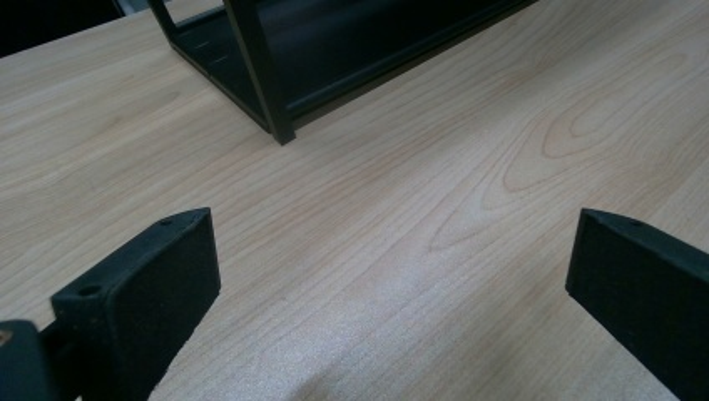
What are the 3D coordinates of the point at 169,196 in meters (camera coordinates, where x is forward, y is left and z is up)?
(0.213, 0.108, 0.003)

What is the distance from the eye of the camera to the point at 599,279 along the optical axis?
0.267ft

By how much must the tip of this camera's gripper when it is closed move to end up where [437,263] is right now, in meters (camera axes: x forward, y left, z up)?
(0.046, -0.027, -0.020)

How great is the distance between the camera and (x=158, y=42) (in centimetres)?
39.6

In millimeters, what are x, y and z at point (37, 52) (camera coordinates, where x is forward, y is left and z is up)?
(428, 375, 176)

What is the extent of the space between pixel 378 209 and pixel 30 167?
250 mm

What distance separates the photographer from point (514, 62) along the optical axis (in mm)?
273

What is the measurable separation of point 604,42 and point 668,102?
0.286 ft

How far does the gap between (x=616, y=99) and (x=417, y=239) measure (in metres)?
0.17

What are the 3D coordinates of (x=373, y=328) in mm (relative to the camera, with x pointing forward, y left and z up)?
(142, -8, -50)

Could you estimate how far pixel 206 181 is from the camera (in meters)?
0.22

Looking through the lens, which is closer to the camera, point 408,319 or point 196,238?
point 196,238

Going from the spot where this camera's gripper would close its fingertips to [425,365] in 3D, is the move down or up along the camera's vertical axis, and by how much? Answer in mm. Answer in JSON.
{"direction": "down", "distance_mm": 51}

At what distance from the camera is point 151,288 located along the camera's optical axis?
6.8 centimetres

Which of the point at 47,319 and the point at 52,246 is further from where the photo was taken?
the point at 52,246

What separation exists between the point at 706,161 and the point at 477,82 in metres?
0.14

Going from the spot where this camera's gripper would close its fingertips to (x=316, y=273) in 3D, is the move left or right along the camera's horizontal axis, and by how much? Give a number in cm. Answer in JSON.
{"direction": "left", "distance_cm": 2.6}

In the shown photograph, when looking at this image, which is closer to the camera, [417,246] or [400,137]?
[417,246]

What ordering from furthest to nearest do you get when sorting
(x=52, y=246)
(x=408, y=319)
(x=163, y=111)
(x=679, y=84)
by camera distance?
1. (x=163, y=111)
2. (x=679, y=84)
3. (x=52, y=246)
4. (x=408, y=319)

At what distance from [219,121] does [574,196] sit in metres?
0.23

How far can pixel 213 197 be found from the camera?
207 mm

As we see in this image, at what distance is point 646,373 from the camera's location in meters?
0.12

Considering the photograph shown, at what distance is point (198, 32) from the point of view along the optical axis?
1.153ft

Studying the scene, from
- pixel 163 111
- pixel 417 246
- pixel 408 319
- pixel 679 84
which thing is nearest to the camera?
pixel 408 319

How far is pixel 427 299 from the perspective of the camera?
0.484ft

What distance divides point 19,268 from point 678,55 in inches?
16.80

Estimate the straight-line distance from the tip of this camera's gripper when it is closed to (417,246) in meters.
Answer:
0.06
